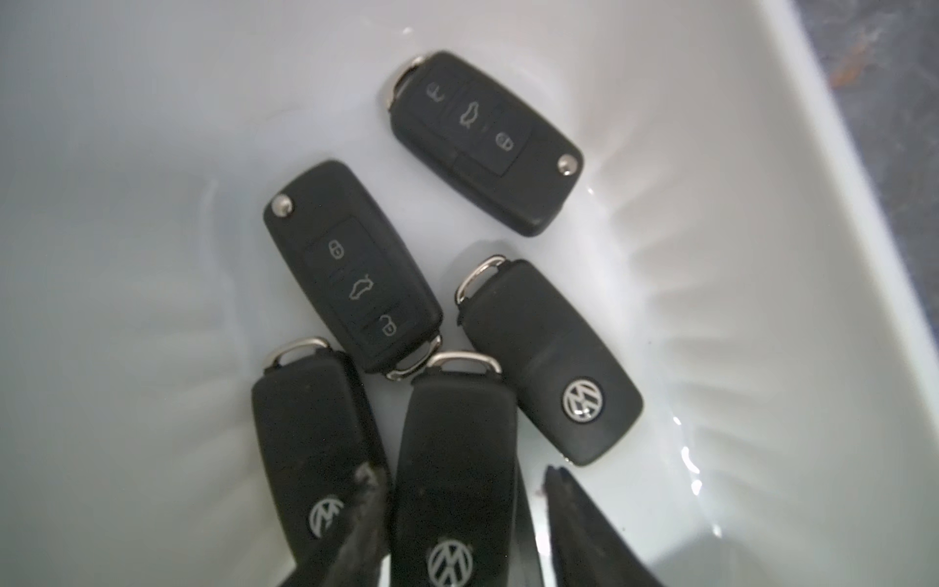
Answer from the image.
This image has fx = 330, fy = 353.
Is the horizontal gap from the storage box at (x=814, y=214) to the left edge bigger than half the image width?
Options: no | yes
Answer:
yes
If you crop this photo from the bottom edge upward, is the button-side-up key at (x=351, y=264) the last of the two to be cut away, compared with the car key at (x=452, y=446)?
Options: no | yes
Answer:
yes
